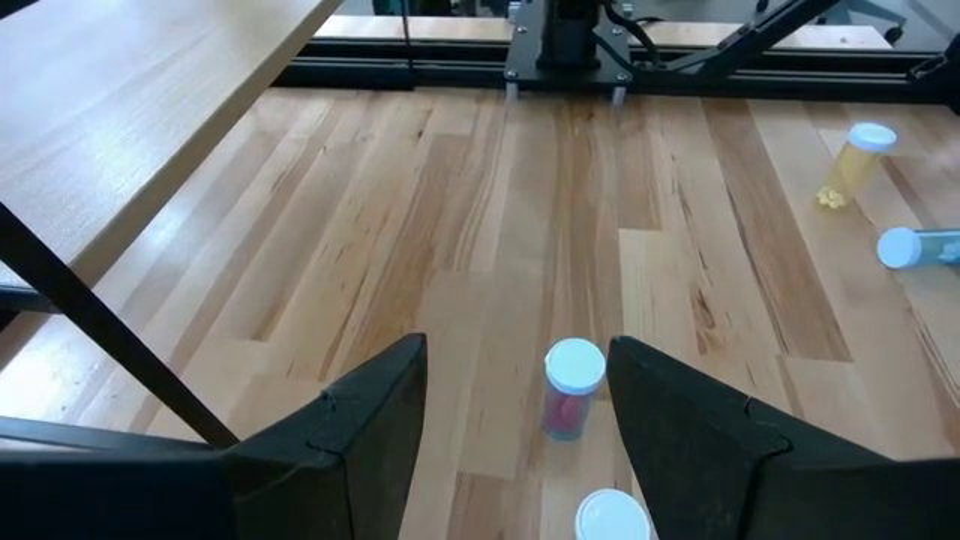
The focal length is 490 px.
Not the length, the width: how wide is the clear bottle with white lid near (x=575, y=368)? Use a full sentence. The width across the clear bottle with white lid near (x=575, y=368) works out to 2.1 centimeters.
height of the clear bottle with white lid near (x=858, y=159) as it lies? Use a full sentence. In this pose, the height of the clear bottle with white lid near (x=858, y=159) is 6.1 centimeters.
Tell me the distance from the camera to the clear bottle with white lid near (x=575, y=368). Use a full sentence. The clear bottle with white lid near (x=575, y=368) sits 21.9 centimeters from the camera.
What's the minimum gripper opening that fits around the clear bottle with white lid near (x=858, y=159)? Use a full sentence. A grasp on the clear bottle with white lid near (x=858, y=159) requires a jaw opening of about 2.8 centimeters.
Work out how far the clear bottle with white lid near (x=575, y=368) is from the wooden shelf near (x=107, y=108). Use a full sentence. Between the clear bottle with white lid near (x=575, y=368) and the wooden shelf near (x=107, y=108), the distance is 24.3 centimeters.
